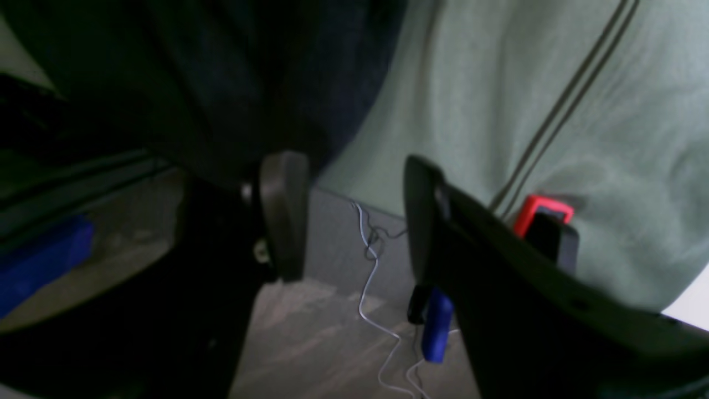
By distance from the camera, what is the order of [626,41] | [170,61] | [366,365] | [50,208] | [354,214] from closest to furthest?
[170,61] → [626,41] → [50,208] → [354,214] → [366,365]

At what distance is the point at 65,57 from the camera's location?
139mm

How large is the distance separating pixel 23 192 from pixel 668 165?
1.506 ft

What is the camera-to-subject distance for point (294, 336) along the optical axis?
1.05 metres

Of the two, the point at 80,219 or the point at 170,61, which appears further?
the point at 80,219

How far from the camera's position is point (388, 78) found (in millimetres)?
159

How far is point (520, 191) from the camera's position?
0.600 ft

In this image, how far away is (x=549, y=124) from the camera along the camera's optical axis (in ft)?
0.57

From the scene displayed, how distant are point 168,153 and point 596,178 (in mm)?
246

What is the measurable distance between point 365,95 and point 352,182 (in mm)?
47

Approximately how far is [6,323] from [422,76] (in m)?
1.43

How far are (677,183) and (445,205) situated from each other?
0.21 meters

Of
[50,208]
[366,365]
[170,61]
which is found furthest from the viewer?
[366,365]

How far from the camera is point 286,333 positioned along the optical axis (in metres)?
1.05

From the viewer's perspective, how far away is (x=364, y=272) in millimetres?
1020

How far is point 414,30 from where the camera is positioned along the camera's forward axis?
0.15m

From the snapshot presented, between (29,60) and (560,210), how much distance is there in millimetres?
290

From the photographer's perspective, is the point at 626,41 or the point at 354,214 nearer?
the point at 626,41

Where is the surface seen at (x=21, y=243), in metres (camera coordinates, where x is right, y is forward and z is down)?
(-0.270, 0.241, 0.035)

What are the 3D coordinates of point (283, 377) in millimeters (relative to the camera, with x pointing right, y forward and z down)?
(-260, 1108, 648)

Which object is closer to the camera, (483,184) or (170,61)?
(170,61)

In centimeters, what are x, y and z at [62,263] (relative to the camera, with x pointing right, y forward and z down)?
(-26.9, 27.5, 5.8)

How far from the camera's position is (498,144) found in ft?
0.57
